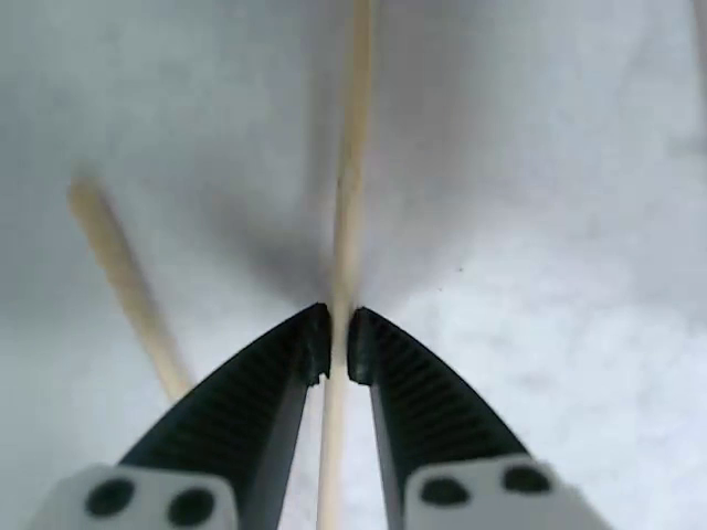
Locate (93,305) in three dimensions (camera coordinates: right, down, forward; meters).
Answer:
(-0.077, 0.011, 0.143)

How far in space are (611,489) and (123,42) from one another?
0.652 feet

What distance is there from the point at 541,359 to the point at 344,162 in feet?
0.275

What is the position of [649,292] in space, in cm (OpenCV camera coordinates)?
(8.3, 0.8, 14.6)

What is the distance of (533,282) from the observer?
143mm

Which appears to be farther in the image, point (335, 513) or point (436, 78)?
point (335, 513)

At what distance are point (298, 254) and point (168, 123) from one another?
48mm

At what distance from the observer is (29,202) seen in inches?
5.25

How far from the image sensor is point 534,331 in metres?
0.149

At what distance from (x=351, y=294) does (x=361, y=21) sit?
2.78 inches

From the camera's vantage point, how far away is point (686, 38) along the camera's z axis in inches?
4.84

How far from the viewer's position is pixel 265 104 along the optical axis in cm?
12.7

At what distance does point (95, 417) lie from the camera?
0.156m

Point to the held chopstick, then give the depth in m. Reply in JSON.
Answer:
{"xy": [351, 166], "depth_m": 0.131}

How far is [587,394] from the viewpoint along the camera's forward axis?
0.513 ft

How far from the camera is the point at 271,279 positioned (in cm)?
14.2
